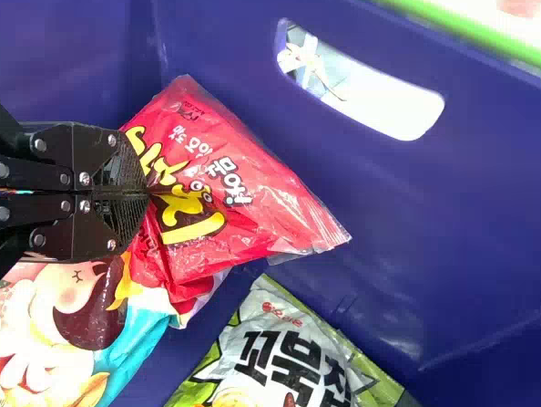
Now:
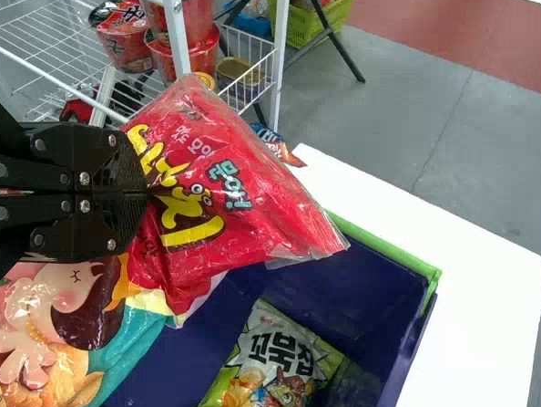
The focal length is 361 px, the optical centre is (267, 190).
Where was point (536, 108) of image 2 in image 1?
out of view
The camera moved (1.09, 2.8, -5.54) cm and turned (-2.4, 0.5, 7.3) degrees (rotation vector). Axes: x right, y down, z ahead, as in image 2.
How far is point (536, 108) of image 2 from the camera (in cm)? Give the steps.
Match in image 1: out of view, so can't triangulate
Depth by eye: about 169.5 cm
